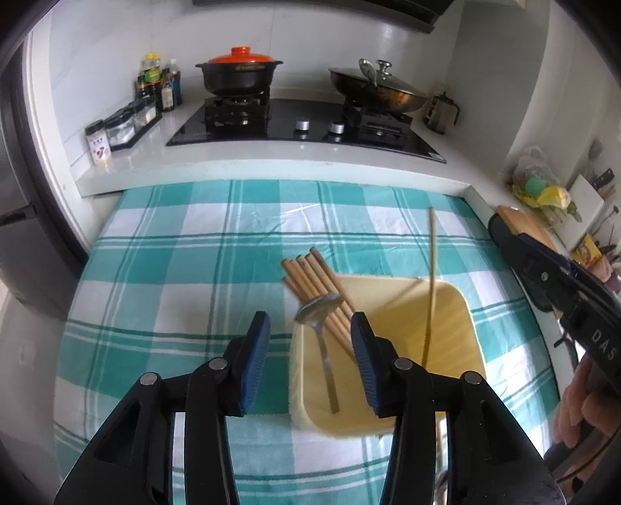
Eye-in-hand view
How far is the green checked tablecloth at (x=174, y=272) to the orange-lidded pot at (x=238, y=72)? ~519 mm
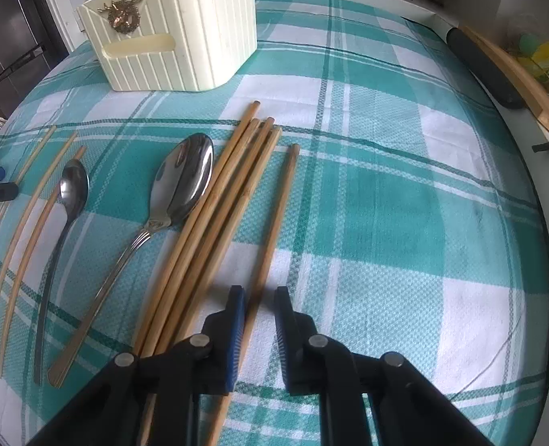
How far is the cream ribbed holder at (x=182, y=42) to the small spoon at (x=74, y=186)? ~144 mm
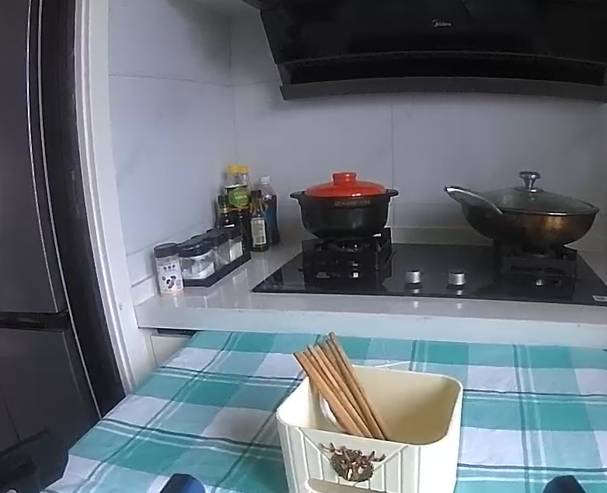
How far is pixel (x=545, y=225) to pixel (x=86, y=446)? ~911 mm
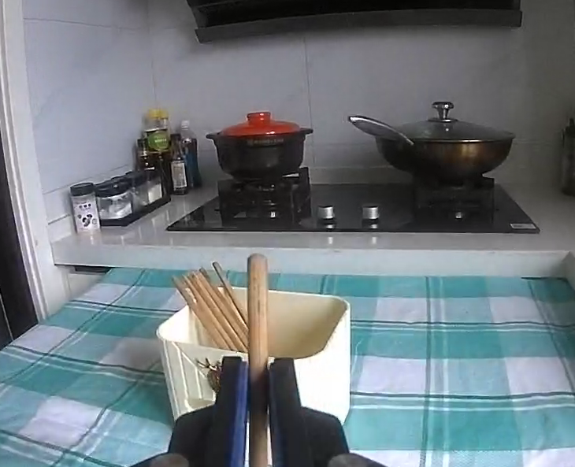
How far is pixel (x=50, y=99) to pixel (x=77, y=197)? ~234 mm
